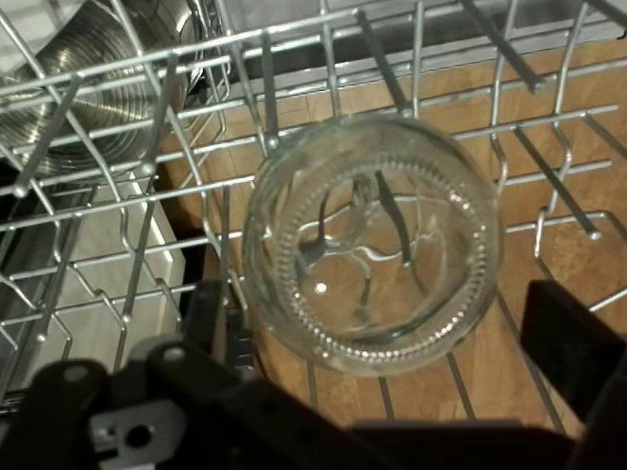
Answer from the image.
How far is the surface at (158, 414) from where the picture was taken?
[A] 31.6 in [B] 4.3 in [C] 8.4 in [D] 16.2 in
[B]
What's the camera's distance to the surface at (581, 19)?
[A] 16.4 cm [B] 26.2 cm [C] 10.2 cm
[B]
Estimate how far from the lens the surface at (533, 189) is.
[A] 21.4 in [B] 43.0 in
[B]
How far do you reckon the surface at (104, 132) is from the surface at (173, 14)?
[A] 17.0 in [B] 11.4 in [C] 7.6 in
[B]
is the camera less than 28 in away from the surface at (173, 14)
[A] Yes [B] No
[A]
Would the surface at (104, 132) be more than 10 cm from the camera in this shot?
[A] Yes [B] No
[A]
